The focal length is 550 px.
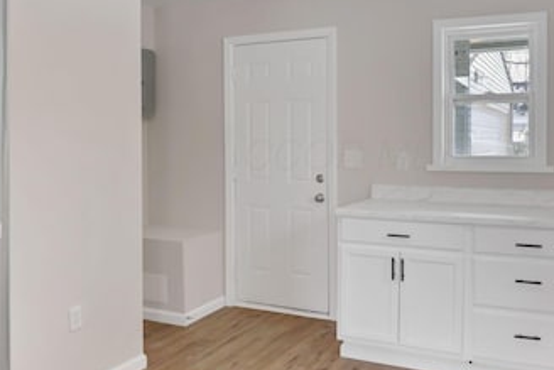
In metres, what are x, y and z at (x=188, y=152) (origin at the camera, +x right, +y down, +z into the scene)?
(-0.69, -0.27, 4.54)

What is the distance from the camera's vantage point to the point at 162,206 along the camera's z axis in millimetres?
4681

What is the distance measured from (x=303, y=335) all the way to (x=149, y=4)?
284 centimetres

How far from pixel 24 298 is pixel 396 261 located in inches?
73.1

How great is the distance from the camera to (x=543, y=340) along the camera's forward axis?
2.73 metres

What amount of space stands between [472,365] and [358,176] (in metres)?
1.46

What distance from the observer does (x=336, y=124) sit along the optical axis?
3874 mm

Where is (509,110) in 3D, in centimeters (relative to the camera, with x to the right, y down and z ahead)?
(149, -47, 332)

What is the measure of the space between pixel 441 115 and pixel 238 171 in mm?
1639

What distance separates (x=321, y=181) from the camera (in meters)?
3.98

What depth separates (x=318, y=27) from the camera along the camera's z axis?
3.88m

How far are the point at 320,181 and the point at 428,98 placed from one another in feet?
3.25

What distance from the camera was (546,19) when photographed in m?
3.12

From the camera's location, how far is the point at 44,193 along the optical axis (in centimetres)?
274

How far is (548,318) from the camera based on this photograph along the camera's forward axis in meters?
2.71

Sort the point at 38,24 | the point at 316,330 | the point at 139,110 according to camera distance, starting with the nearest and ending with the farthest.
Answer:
the point at 38,24
the point at 139,110
the point at 316,330

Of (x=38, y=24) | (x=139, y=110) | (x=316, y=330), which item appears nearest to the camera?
(x=38, y=24)

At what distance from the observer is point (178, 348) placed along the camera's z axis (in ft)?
11.8

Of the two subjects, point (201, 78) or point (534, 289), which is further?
point (201, 78)

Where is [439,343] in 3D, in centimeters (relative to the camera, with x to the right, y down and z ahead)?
(91, 88, 300)

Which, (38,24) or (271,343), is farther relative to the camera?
(271,343)

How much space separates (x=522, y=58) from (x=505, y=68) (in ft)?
0.39

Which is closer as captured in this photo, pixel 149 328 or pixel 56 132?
pixel 56 132
